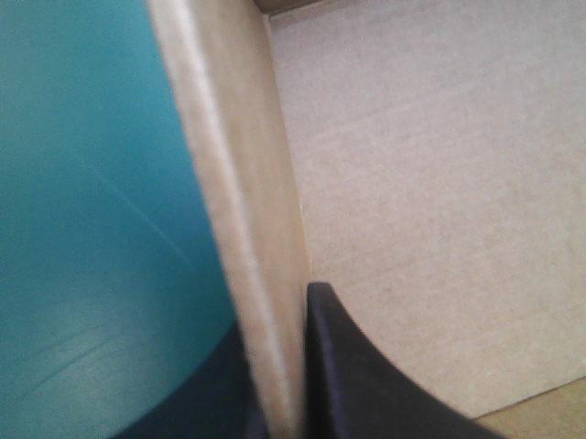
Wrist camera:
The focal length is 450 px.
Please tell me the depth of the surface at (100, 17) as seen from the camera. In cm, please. roughly 25.0 centimetres
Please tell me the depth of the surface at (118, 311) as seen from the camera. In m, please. roughly 0.245 metres
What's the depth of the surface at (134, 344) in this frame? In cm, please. roughly 24.5 centimetres
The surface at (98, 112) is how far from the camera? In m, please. roughly 0.248 metres
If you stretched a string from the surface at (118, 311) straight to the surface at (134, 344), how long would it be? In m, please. roughly 0.020 metres
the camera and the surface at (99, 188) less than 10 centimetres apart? no
